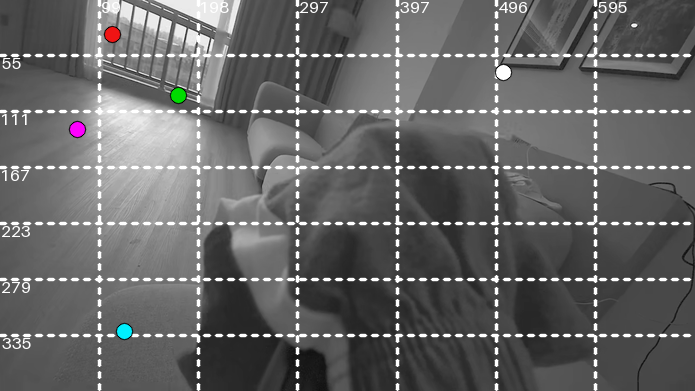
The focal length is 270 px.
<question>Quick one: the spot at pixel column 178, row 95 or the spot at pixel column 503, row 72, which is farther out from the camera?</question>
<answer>the spot at pixel column 178, row 95</answer>
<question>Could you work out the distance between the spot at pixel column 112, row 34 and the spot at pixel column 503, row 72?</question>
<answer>3.58 m</answer>
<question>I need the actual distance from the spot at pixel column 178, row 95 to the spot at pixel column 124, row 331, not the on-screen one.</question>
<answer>3.39 m</answer>
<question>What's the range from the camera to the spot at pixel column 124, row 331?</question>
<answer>0.32 m</answer>
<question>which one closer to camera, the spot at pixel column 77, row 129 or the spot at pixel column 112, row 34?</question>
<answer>the spot at pixel column 77, row 129</answer>
